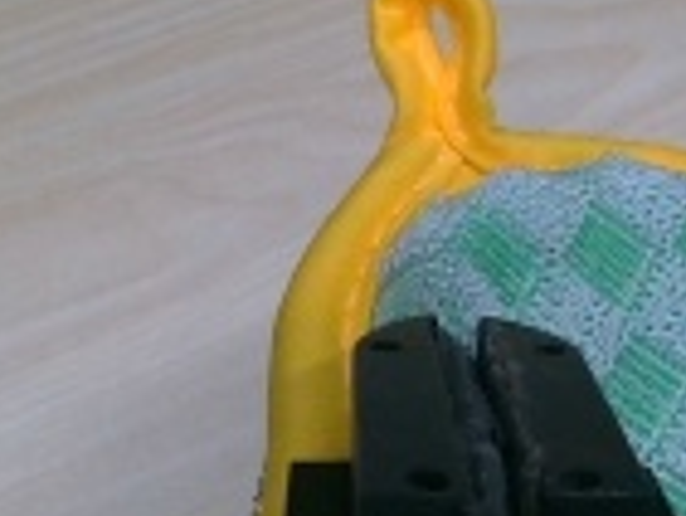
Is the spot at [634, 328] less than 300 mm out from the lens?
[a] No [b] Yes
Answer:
[b] Yes
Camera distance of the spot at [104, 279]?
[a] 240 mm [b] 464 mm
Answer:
[a] 240 mm
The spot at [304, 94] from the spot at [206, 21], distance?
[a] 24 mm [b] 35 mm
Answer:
[b] 35 mm
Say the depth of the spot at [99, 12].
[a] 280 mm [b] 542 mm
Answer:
[a] 280 mm
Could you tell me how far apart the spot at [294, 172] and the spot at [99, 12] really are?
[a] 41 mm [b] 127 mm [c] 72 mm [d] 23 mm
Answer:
[c] 72 mm
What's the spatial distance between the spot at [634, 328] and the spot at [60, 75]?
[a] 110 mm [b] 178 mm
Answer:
[b] 178 mm
